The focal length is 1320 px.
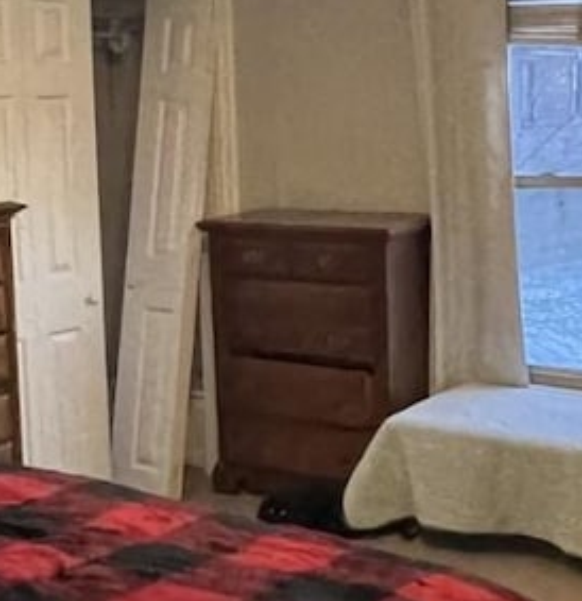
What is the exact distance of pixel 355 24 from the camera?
495cm

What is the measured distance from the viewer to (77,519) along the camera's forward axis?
93.1 inches

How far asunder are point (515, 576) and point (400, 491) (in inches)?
20.0

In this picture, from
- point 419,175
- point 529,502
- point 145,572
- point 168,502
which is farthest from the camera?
point 419,175

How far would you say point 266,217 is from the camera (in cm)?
498

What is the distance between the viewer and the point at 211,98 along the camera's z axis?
200 inches

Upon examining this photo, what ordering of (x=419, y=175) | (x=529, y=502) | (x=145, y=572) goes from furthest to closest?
(x=419, y=175), (x=529, y=502), (x=145, y=572)

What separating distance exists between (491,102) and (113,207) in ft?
5.83

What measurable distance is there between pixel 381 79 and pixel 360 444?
4.46 ft

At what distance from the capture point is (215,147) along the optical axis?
5180 millimetres

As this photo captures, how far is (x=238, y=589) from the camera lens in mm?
2011

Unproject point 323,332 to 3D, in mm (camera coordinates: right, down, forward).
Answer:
(119, 113, 4717)

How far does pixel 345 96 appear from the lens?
5.02 metres

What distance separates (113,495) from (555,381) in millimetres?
2594

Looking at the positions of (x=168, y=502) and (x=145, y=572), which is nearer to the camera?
(x=145, y=572)

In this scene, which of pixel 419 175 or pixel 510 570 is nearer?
pixel 510 570

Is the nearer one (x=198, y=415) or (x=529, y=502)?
(x=529, y=502)

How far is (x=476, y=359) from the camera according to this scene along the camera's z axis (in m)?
4.72

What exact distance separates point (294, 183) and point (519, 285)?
3.42ft

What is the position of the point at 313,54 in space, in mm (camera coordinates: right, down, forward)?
(87, -946, 5058)

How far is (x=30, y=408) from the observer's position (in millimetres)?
4503

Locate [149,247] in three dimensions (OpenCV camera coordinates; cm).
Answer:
(-54, -21, 512)

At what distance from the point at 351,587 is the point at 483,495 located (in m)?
2.22
